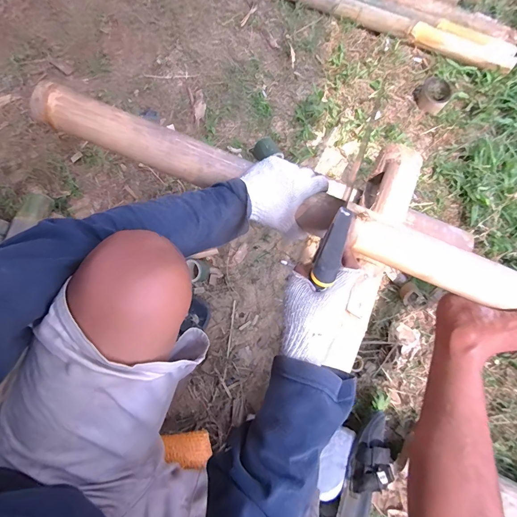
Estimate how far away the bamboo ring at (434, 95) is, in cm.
86.9
